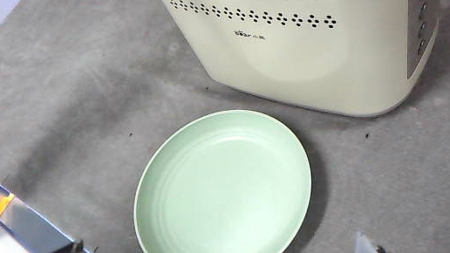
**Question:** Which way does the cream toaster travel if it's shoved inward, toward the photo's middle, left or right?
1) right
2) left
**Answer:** 2)

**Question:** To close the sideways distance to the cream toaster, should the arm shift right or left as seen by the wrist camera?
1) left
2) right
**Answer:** 2)

